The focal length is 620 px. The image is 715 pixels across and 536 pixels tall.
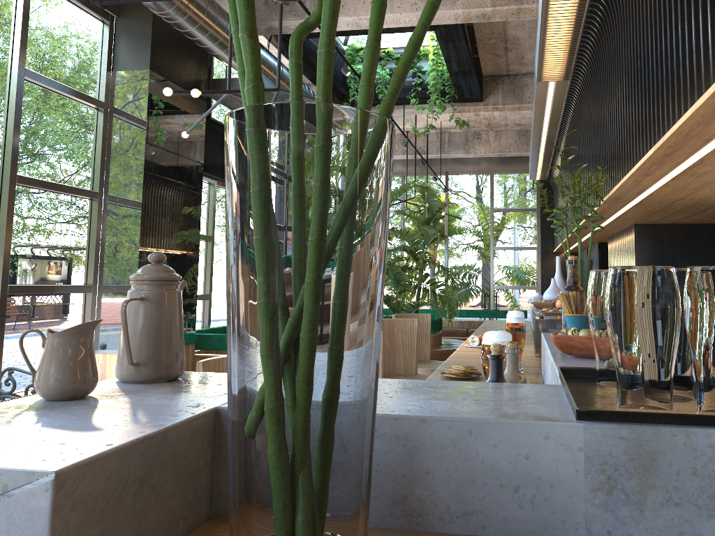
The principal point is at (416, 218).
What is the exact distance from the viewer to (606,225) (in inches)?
268

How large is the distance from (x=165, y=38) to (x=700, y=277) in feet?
19.5

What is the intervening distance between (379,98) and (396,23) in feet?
8.49

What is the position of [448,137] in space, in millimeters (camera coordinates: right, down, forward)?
(648, -1640, 12611)

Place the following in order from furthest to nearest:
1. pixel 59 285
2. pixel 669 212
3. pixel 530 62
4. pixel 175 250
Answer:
pixel 530 62 → pixel 175 250 → pixel 669 212 → pixel 59 285

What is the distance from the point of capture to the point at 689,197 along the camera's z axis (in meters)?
4.54

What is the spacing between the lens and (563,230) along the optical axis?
397 inches

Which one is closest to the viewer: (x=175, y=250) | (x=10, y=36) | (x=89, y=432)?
(x=89, y=432)

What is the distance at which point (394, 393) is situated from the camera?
1.01 metres

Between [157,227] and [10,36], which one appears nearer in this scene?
[10,36]

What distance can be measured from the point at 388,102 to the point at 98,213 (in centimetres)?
548

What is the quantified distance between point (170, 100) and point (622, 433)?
5917 millimetres

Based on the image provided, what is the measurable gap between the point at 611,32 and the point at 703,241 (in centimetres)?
291

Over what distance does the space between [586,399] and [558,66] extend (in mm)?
1975

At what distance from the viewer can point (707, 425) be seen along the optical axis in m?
0.80

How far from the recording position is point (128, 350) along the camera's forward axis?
106 cm

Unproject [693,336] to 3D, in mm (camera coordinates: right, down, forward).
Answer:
(388, 166, 867)

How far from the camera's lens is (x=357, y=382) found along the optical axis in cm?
66

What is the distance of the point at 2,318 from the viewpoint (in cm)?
445

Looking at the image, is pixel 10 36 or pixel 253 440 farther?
pixel 10 36

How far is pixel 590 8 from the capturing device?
4.72 metres

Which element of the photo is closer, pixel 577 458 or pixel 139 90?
pixel 577 458

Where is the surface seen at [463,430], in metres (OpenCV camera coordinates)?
(0.06, 0.29, 0.84)
